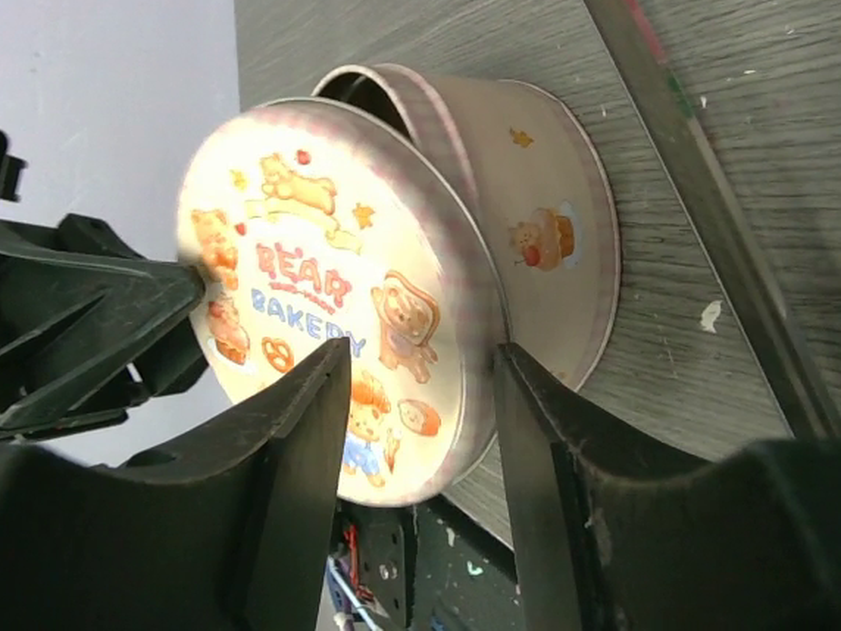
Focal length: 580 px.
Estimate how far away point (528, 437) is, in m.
0.097
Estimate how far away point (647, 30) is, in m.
0.164
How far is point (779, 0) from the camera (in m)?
0.133
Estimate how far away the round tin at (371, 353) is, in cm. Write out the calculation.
Real size ≈ 12.1 cm
Edge pixels: (250, 110), (440, 490)
Size in the image = √((440 - 250)² + (490 - 110)²) = 425 px
Distance = focal length · real size / size in the image = 580 · 12.1 / 425 = 16.5 cm
